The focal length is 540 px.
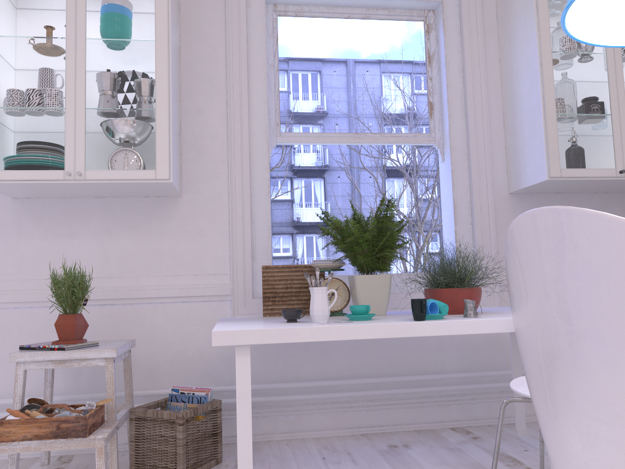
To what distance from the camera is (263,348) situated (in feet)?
9.16

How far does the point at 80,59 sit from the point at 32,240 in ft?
3.03

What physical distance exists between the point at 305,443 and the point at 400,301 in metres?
0.87

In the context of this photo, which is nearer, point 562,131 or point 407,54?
point 562,131

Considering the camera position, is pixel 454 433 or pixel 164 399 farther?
pixel 454 433

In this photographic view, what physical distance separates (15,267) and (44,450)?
1.10m

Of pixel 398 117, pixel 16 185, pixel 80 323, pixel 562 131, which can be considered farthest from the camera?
pixel 398 117

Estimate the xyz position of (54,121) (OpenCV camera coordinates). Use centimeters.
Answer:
(-112, -49, 238)

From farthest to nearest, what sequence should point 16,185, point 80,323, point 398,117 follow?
point 398,117
point 16,185
point 80,323

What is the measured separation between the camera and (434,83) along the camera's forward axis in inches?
126

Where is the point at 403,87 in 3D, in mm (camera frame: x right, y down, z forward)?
(530, -861, 3189)

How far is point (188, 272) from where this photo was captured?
278cm

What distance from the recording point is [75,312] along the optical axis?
2.24m

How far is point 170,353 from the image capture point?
8.95ft

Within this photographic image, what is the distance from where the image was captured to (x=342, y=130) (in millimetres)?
3117

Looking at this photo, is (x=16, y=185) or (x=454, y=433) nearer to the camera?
(x=16, y=185)

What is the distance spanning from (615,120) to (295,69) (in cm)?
171

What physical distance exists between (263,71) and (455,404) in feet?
6.78

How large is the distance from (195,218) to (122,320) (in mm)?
623

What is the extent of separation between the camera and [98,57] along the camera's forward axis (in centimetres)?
243

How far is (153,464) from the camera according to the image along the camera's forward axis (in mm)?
2216

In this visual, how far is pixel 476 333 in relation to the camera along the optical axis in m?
1.90

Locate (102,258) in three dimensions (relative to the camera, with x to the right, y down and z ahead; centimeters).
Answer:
(-105, 12, 273)
